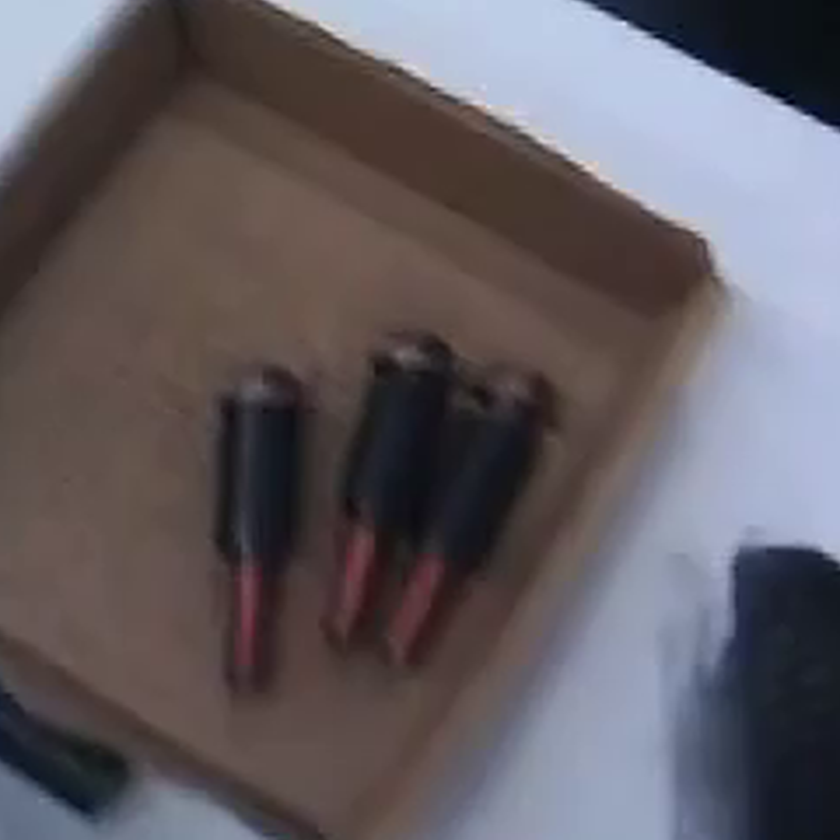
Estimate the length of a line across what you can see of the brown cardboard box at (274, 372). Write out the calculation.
Physical size ≈ 15.8 cm
Endpoints: (66, 718), (444, 92)
Size in the image = √((444 - 66)² + (718 - 92)²) = 731 px
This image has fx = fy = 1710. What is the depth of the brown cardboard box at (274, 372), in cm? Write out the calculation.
Distance from the camera = focal length · physical size / size in the image = 1710 · 15.8 / 731 = 37.0 cm
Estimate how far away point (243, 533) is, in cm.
37.9
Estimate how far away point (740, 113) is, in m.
0.43
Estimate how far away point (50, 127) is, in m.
0.39
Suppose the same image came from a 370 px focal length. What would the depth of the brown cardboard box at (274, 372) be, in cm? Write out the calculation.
Distance from the camera = focal length · physical size / size in the image = 370 · 15.8 / 731 = 8.0 cm
